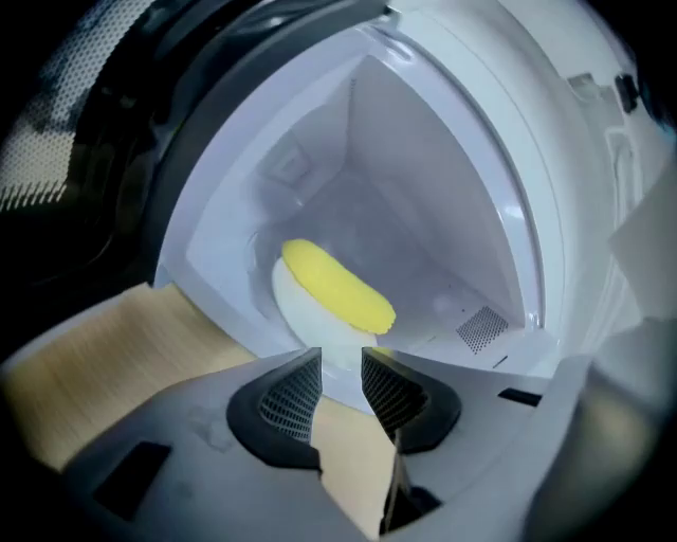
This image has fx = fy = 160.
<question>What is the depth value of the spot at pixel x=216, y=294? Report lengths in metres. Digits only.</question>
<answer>0.103</answer>
